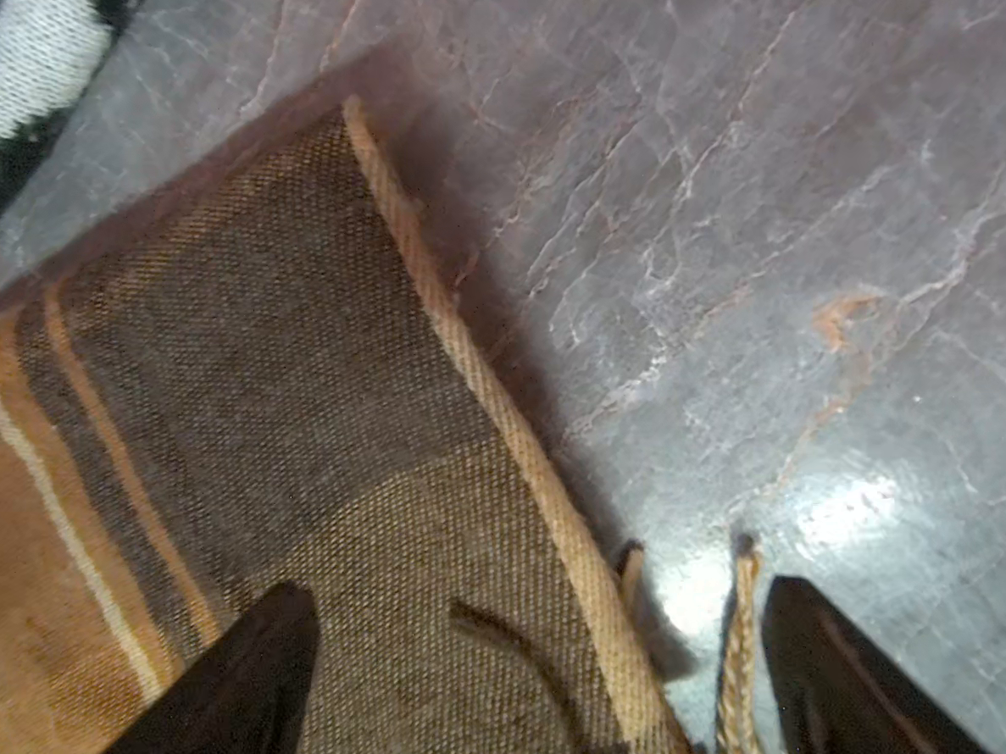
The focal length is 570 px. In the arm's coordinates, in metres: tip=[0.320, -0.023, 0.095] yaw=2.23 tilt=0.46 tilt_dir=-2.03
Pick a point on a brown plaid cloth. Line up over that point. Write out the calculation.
Brown plaid cloth: pixel (239, 416)
Where the gripper would land: (595, 449)
Offset right in the picture: about -0.103 m
Offset up in the picture: about 0.013 m
Picture right, in the arm's axes = (cos(yaw), sin(yaw)) = (cos(2.23), sin(2.23)) = (-0.612, 0.790)
Picture up, in the arm's axes = (-sin(yaw), cos(yaw)) = (-0.790, -0.612)
Move = offset right * picture right + offset up * picture up = -0.103 * (-0.612, 0.790) + 0.013 * (-0.790, -0.612) = (0.053, -0.089) m
Goal = tip + move = (0.320, -0.023) + (0.053, -0.089) = (0.373, -0.112) m
Length of the move = sqrt(0.053^2 + (-0.089)^2) = 0.104 m
Lined up already (within 0.02 m)? 0.104 >= 0.02, so no
